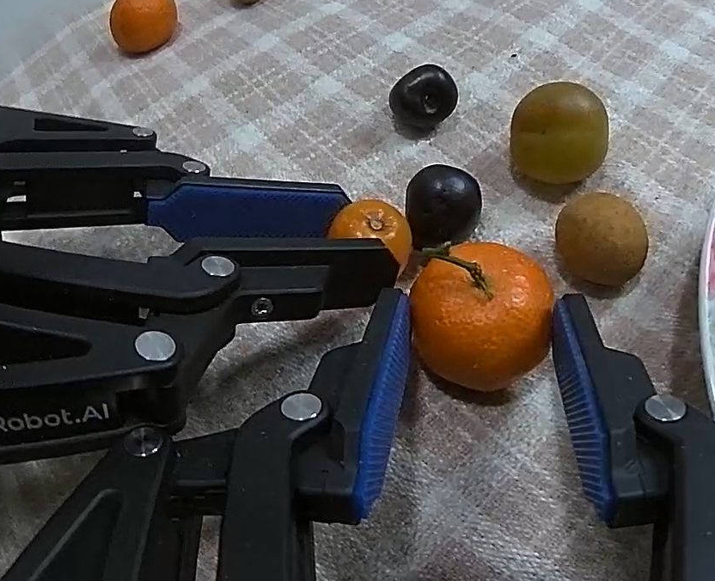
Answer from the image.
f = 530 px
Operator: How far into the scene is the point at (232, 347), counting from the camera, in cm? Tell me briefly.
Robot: The point at (232, 347) has a depth from the camera of 15.8cm.
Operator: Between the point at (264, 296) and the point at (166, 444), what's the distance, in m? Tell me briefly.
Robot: The point at (264, 296) and the point at (166, 444) sit about 0.042m from each other.
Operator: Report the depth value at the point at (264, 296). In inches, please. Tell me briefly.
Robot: The camera sees the point at (264, 296) at a depth of 4.4in.
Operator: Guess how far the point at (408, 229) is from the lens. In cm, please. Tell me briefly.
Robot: The camera is separated from the point at (408, 229) by 14.3cm.
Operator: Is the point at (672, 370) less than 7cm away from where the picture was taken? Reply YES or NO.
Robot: NO
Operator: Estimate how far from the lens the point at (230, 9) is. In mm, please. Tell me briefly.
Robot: In camera coordinates, the point at (230, 9) has a depth of 254mm.
